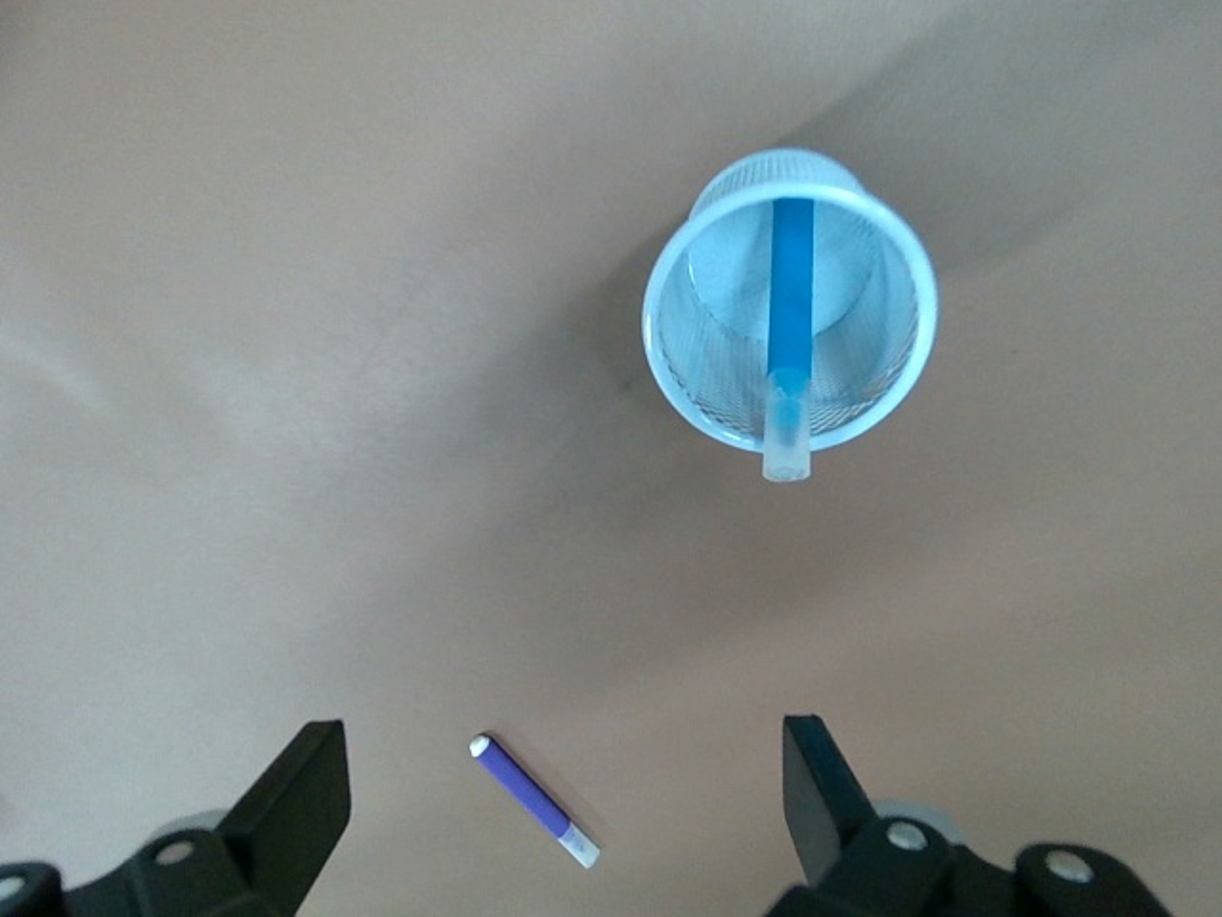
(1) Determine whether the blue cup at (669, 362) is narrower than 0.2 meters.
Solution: yes
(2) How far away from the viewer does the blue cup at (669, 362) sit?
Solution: 26 centimeters
